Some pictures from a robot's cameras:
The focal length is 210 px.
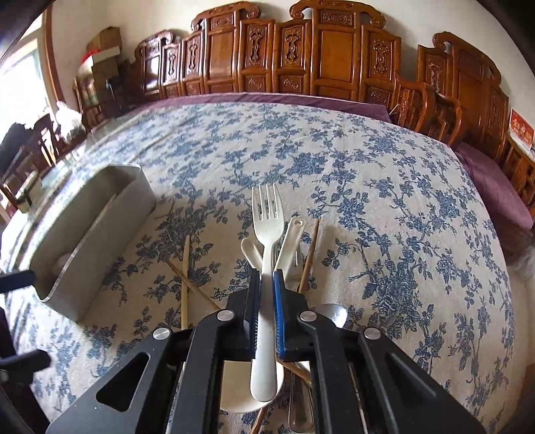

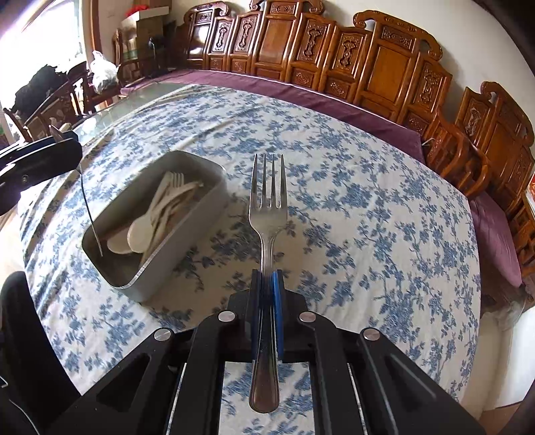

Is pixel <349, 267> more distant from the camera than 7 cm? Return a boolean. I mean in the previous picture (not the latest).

true

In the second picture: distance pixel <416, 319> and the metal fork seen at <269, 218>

Roughly 25.8 cm in a straight line.

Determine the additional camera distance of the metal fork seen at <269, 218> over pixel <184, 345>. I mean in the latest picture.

Roughly 8.4 cm.

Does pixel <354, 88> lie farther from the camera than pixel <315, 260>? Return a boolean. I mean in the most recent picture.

true

